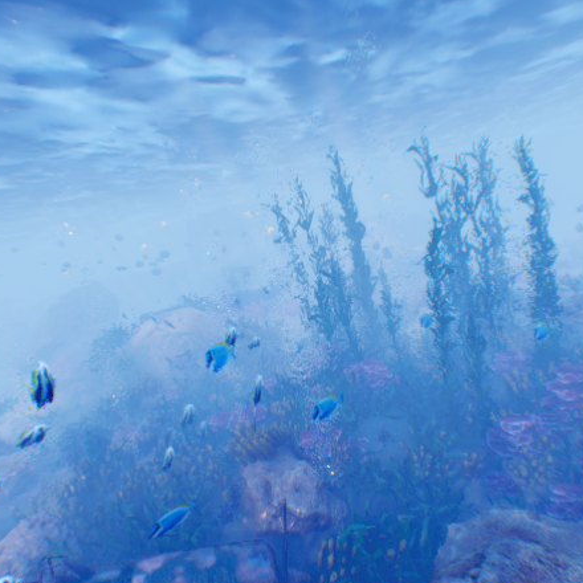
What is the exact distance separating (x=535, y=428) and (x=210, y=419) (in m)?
9.90

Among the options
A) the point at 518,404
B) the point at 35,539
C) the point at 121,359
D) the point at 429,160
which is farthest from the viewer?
the point at 121,359

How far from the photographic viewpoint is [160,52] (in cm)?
1385

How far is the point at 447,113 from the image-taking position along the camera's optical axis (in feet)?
104

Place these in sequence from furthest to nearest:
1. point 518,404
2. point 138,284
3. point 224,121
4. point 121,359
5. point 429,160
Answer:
point 138,284 → point 224,121 → point 121,359 → point 429,160 → point 518,404

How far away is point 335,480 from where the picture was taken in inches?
409

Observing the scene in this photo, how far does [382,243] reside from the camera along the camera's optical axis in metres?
39.1

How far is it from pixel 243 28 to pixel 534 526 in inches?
581

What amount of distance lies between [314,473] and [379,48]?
16.0 meters

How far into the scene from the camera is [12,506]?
1198cm

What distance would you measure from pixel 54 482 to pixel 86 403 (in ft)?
22.9

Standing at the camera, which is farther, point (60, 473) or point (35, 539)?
point (60, 473)

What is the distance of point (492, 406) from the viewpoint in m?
12.4

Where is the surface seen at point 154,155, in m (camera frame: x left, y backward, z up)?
(8.34, -26.41, 8.22)

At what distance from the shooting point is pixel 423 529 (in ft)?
27.1

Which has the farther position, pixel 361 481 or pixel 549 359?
pixel 549 359

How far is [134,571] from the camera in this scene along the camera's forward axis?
6992 mm

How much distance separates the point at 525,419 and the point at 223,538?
7630 millimetres

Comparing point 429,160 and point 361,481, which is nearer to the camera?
point 361,481

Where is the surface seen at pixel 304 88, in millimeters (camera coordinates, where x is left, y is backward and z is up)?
(-608, -19878, 9317)

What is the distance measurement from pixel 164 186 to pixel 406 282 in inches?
869

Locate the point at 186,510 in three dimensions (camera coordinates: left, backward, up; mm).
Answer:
(1594, -6365, -3347)

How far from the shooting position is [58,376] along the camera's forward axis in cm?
2166
